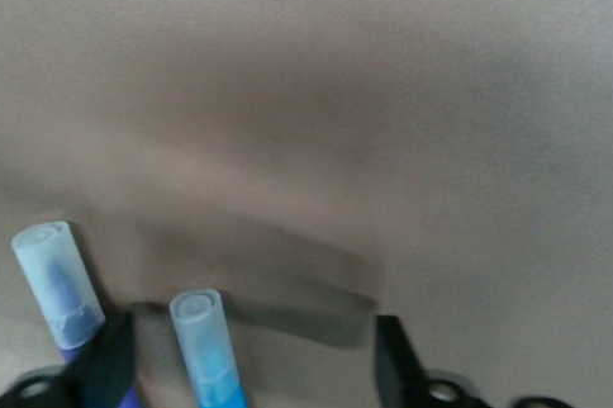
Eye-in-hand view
- Which way is the blue marker seen at (199, 317) from the gripper, left or right?
- Left.
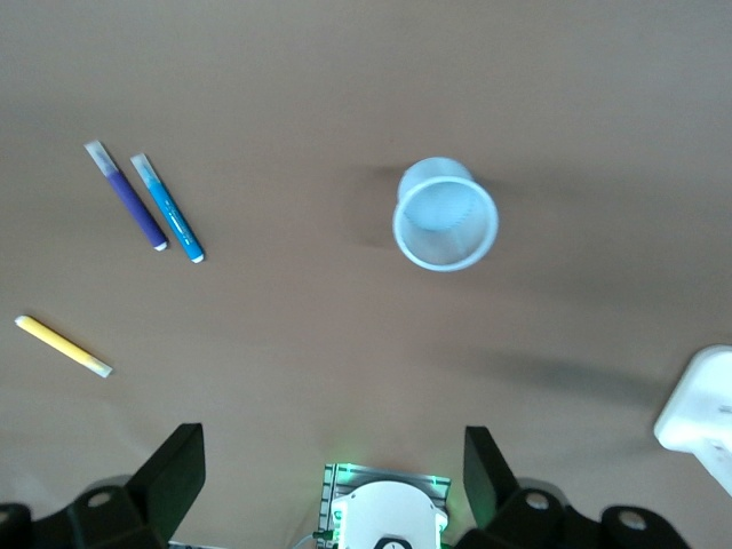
- Which way is the marker seen at (116, 177) from the gripper, left or right?
- Left.
